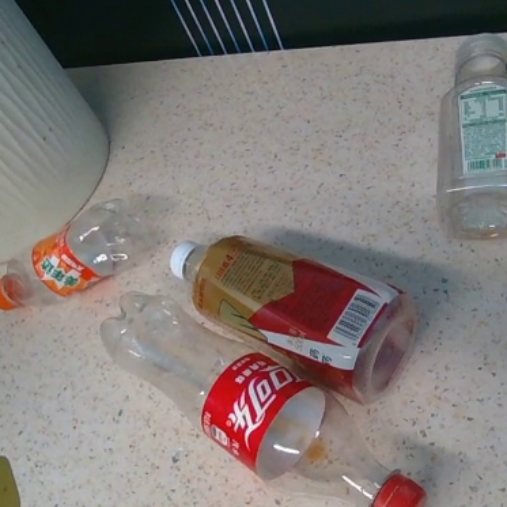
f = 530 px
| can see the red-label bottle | Yes. |
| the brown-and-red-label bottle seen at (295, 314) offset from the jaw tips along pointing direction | 20 centimetres. |
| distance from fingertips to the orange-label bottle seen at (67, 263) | 39 centimetres. |
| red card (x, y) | No red card in view. |
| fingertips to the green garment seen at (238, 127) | Not in this picture. |
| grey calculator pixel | Not found. |
